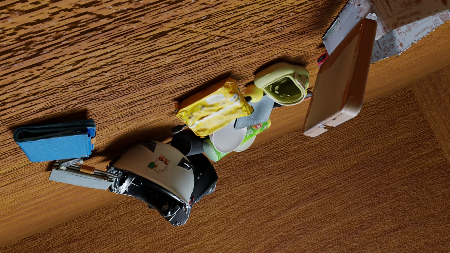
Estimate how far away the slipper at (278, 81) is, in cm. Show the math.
Edges: (254, 83), (309, 83)
Real span across the view ~ 11.6 cm
Span in pixels = 309 - 254 = 55 px
Focal length ~ 320 px
Distance from the camera = focal length * real span / span in pixels = 320 * 11.6 / 55 = 67.5 cm
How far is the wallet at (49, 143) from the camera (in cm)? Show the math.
Edges: (14, 140), (95, 131)
Real span across the view ~ 12.8 cm
Span in pixels = sqrt((95 - 14)**2 + (140 - 131)**2) = 81 px
Distance from the camera = focal length * real span / span in pixels = 320 * 12.8 / 81 = 50.6 cm
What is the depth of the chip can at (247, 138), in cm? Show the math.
Edges: (204, 152), (271, 123)
Real span across the view ~ 21.7 cm
Span in pixels = sqrt((271 - 204)**2 + (152 - 123)**2) = 73 px
Distance from the camera = focal length * real span / span in pixels = 320 * 21.7 / 73 = 95.1 cm
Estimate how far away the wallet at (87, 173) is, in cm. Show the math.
Edges: (54, 164), (118, 177)
Real span across the view ~ 14.9 cm
Span in pixels = sqrt((118 - 54)**2 + (177 - 164)**2) = 65 px
Distance from the camera = focal length * real span / span in pixels = 320 * 14.9 / 65 = 73.4 cm
